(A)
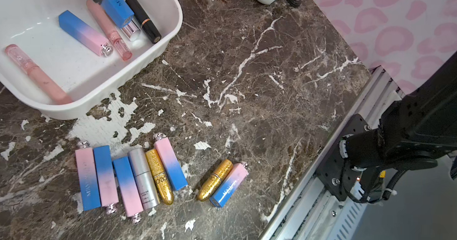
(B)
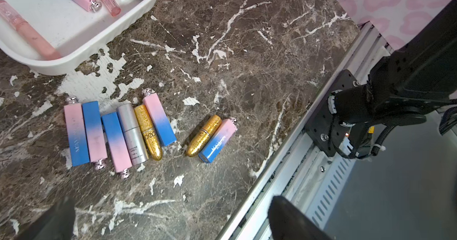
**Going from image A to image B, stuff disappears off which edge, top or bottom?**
Top.

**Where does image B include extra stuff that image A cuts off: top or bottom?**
Bottom.

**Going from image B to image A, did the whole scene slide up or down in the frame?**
Down.

